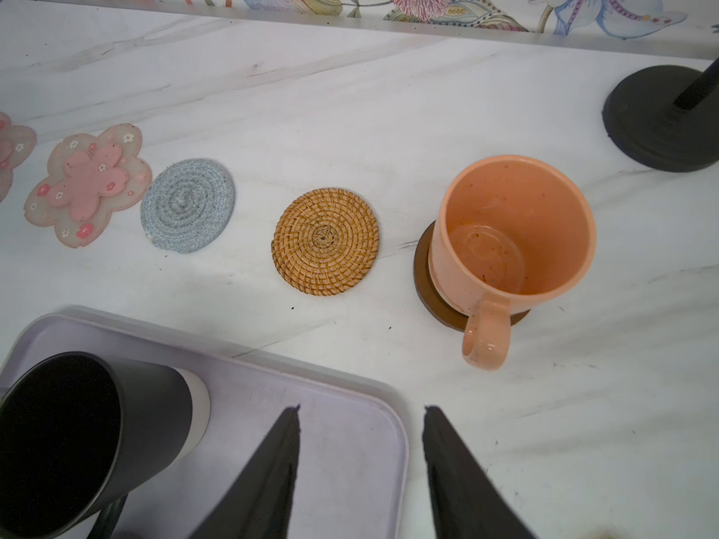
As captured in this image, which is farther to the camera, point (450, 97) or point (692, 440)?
point (450, 97)

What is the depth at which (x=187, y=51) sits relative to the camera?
16.07 inches

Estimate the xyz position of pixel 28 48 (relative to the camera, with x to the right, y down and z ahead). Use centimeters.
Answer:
(-50.4, -31.4, 44.8)

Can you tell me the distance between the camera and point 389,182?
0.316m

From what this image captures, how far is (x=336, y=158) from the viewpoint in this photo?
33.2cm

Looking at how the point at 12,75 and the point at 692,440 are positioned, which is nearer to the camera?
the point at 692,440

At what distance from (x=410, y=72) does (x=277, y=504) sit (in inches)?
15.76

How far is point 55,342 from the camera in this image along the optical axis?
301 mm

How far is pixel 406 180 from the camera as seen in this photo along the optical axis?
1.032 feet

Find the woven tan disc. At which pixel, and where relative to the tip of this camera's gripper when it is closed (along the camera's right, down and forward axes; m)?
(326, 242), offset (-0.034, -0.073, 0.202)

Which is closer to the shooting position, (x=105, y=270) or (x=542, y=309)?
(x=542, y=309)

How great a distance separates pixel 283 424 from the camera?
0.086 meters

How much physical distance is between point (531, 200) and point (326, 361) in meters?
0.204

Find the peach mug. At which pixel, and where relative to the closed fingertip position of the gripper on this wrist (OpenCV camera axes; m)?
[512,232], offset (0.128, -0.076, 0.155)

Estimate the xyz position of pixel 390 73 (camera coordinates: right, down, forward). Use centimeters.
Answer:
(3.8, -22.2, 35.8)

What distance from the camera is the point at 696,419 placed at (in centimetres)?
23.0

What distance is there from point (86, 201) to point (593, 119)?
1.872 ft

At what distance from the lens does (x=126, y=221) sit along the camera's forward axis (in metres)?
0.338

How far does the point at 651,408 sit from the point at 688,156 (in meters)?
0.216

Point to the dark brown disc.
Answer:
(428, 289)
